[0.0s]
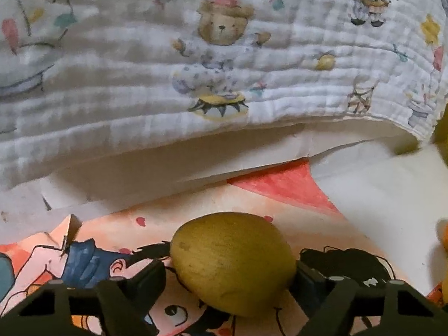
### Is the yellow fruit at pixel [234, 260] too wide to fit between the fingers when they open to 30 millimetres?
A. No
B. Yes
B. Yes

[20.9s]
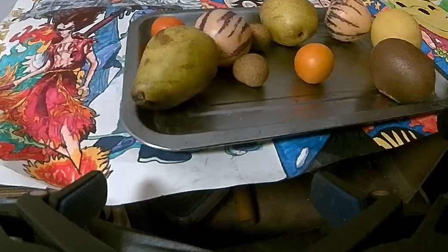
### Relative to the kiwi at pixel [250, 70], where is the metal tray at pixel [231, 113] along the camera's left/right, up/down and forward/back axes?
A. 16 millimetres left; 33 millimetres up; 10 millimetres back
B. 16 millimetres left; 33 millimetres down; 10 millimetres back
B. 16 millimetres left; 33 millimetres down; 10 millimetres back

